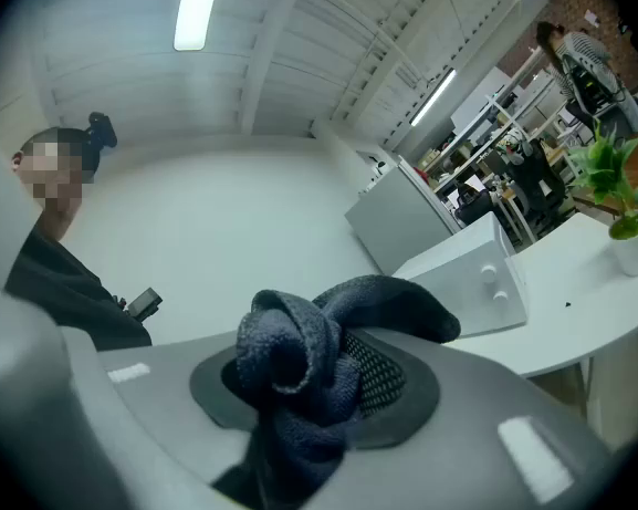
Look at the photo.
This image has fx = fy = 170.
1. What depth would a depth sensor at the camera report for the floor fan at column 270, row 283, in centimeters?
not in the image
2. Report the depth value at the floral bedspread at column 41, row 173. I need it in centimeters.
floral bedspread not found
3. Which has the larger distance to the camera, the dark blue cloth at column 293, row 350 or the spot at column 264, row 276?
the spot at column 264, row 276
